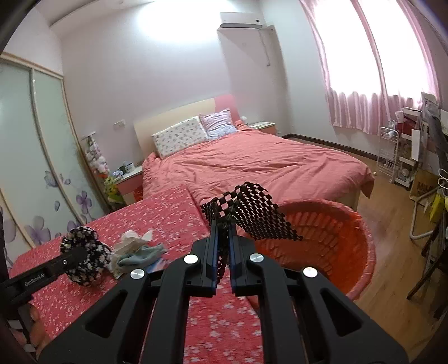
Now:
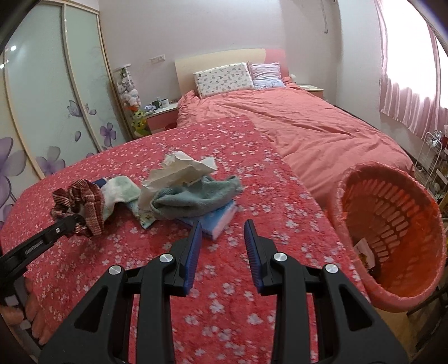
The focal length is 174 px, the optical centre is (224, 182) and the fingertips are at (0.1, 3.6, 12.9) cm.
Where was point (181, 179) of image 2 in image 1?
[131, 248]
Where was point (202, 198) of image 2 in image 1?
[141, 259]
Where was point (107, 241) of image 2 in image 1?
[96, 289]
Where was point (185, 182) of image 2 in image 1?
[134, 249]
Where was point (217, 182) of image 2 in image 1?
[147, 249]
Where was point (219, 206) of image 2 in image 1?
[152, 262]
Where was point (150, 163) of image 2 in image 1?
[117, 236]
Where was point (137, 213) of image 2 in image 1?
[111, 271]
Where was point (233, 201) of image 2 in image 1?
[160, 258]
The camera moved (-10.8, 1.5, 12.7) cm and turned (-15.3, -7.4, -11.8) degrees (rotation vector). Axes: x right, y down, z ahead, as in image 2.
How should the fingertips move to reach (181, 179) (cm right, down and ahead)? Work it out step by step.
Match in image 1: (131, 248)
Lens distortion: too large to triangulate
Depth by eye ≈ 20.1 cm
Right of the camera = (x − centre x) × depth ÷ focal length = (181 − 224) × 20.1 ÷ 174 = -5.0 cm
Down from the camera = (y − centre y) × depth ÷ focal length = (179 − 182) × 20.1 ÷ 174 = -0.3 cm
Offset = (right, down, depth) − fingertips = (-5.0, -0.3, 20.1) − (0.1, 3.6, 12.9) = (-5.1, -3.9, 7.2) cm
Between the fingers? no
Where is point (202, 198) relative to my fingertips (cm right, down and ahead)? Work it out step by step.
Match in image 1: (141, 259)
Lens distortion: too large to triangulate
Depth by eye ≈ 18.2 cm
Right of the camera = (x − centre x) × depth ÷ focal length = (202 − 224) × 18.2 ÷ 174 = -2.3 cm
Down from the camera = (y − centre y) × depth ÷ focal length = (198 − 182) × 18.2 ÷ 174 = 1.7 cm
Offset = (right, down, depth) − fingertips = (-2.3, 1.7, 18.2) − (0.1, 3.6, 12.9) = (-2.4, -1.9, 5.3) cm
Between the fingers? no
